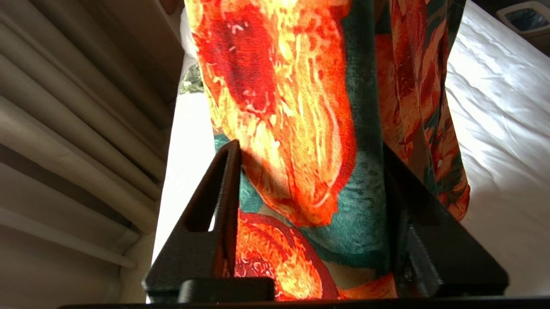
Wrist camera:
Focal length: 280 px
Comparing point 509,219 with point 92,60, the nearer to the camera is point 509,219.
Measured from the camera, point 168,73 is 7 feet away.
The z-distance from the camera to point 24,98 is 3 feet.
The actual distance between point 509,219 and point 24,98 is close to 5 feet.
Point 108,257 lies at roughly 4 feet from the camera.
